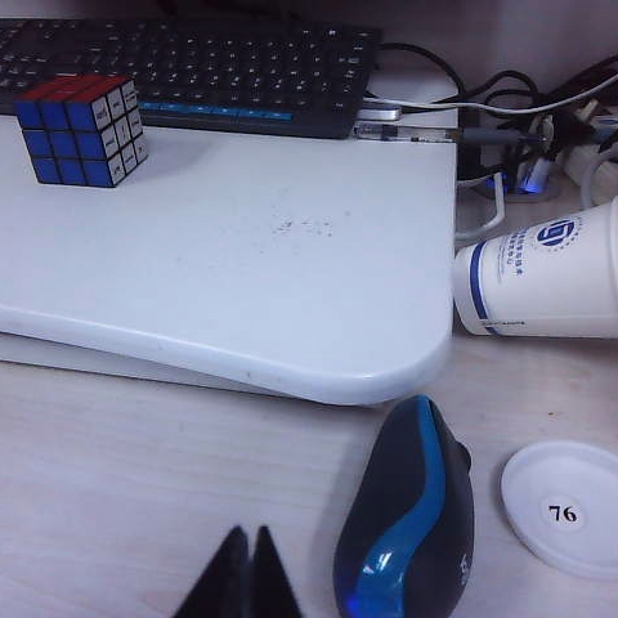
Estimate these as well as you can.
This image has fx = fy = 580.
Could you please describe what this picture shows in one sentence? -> A desk with a raised white platform holding a keyboard and a puzzle cube, with a computer mouse, a round lid, a paper cup on its side and some cables around it.
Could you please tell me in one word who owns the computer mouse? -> Unknown
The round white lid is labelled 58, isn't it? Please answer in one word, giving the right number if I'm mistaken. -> 76
Between the white lid at pixel <585, 506> and the blue-black mouse at pixel <407, 519>, which lies closer to the gripper fingers? -> It's the blue-black mouse.
Say whether the tipped paper cup at pixel <559, 271> is less than 18 cm from the pincer tips. Yes or no? -> No.
